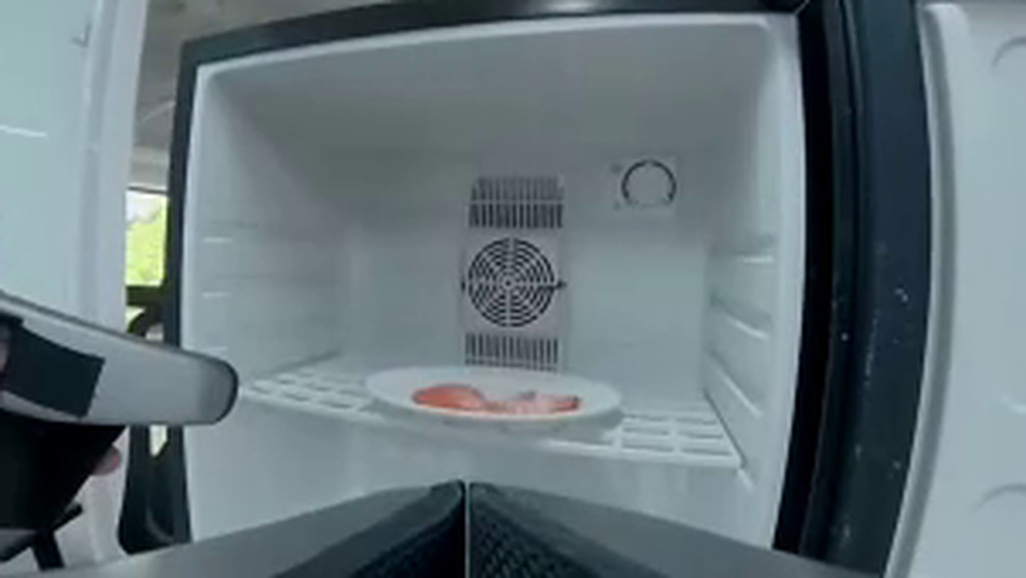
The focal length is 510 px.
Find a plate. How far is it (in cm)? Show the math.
Position in the image: (596, 406)
Opposite edges: (367, 388), (618, 407)
Size in pixels = √((618 - 367)² + (407 - 388)²) = 252 px
True size ≈ 17.1 cm
Depth = focal length × true size / size in pixels = 510 × 17.1 / 252 = 34.6 cm
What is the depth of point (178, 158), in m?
0.34
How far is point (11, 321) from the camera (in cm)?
11.7
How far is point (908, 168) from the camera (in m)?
0.16
